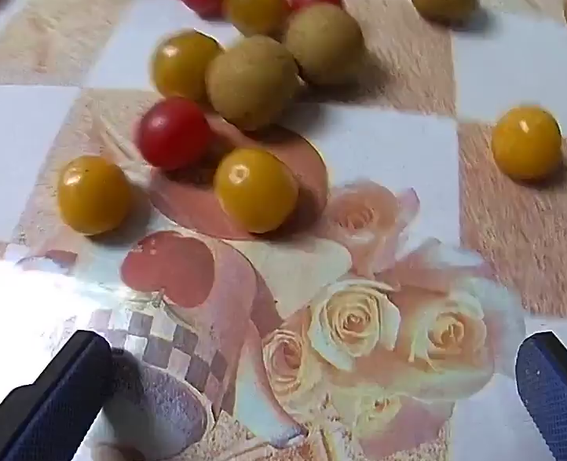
Which is at less depth: the spot at (115, 48) or the spot at (531, 303)?
Answer:
the spot at (531, 303)
i need the depth for the spot at (64, 92)
Answer:
156 mm
From this vantage point, how far off is the spot at (554, 149)?
Answer:
119 mm
